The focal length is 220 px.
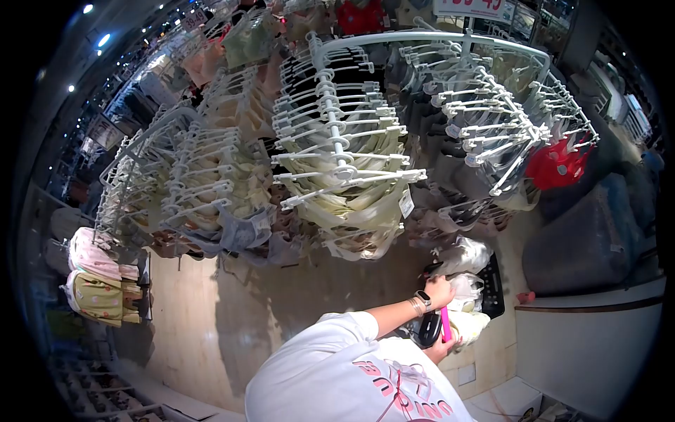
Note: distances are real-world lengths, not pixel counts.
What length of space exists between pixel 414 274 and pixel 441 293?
897 mm

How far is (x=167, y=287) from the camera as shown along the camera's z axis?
1.744 m

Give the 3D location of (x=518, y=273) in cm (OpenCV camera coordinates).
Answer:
(133.9, 41.4, 119.4)

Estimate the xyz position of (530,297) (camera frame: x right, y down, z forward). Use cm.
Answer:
(136.7, 57.0, 103.9)

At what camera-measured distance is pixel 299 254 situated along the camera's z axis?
0.914 meters

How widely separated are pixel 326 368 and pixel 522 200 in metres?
0.963

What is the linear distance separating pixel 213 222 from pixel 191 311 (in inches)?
65.48

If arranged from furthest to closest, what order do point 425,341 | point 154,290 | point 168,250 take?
1. point 154,290
2. point 168,250
3. point 425,341

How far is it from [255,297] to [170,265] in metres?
1.210

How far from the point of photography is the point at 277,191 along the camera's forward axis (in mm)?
786

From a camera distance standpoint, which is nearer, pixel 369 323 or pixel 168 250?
pixel 369 323

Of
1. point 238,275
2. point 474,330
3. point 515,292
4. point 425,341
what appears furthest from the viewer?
point 238,275

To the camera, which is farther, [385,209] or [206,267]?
[206,267]

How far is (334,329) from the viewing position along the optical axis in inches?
14.22

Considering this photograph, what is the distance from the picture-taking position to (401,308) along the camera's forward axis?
0.491 meters

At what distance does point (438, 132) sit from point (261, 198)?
1.710 feet

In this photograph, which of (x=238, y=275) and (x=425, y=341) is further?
(x=238, y=275)

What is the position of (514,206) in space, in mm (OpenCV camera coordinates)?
(805, -58, 773)

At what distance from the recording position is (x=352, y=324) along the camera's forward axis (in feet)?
1.259

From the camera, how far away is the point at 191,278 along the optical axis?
167.1cm

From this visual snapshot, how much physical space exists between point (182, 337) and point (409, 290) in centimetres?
217.0

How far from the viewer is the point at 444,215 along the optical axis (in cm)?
67.5

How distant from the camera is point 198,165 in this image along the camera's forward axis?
0.587 meters
